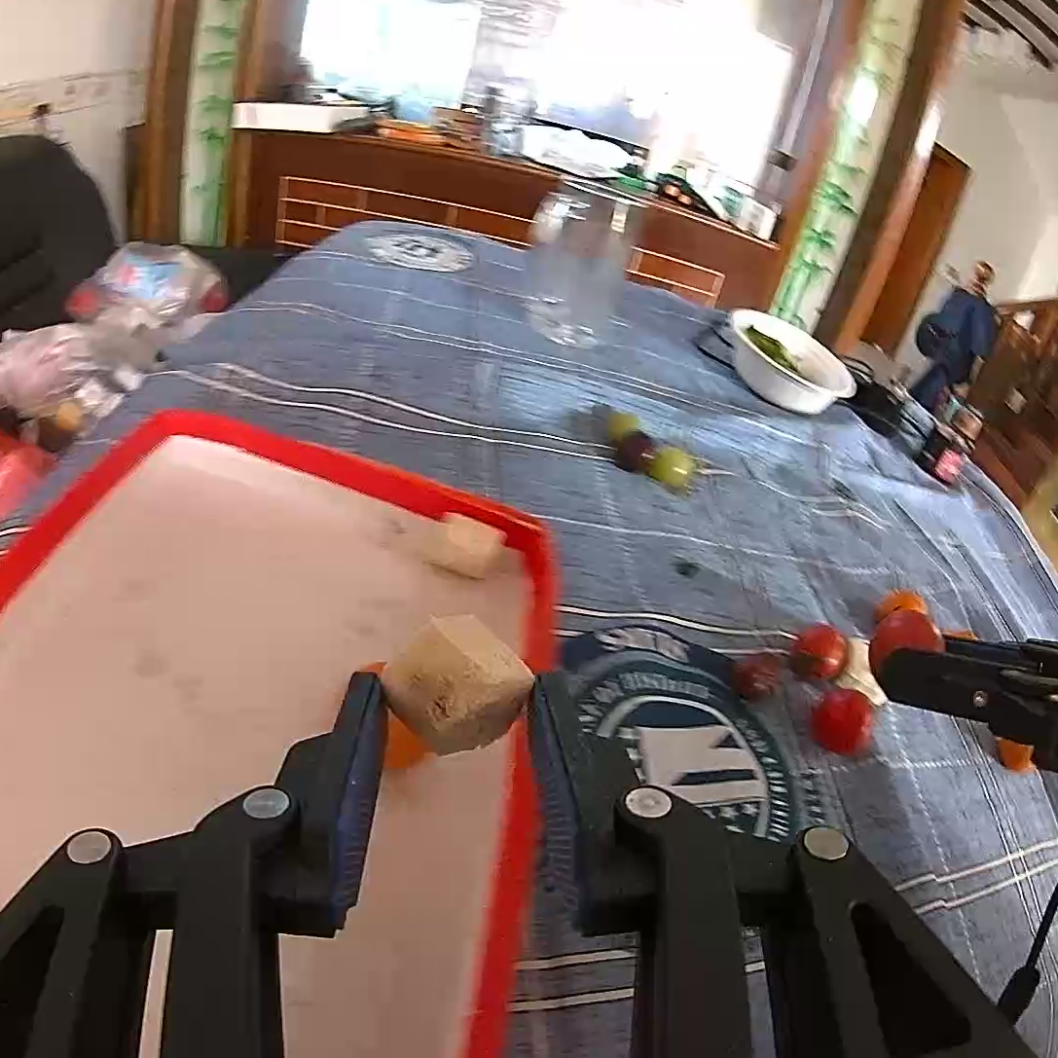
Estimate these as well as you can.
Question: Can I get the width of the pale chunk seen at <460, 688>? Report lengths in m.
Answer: 0.025

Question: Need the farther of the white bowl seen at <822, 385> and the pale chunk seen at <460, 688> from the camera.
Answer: white bowl

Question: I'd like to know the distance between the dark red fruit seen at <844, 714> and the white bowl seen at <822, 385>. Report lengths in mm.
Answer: 442

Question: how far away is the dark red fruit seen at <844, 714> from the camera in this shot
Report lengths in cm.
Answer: 22.3

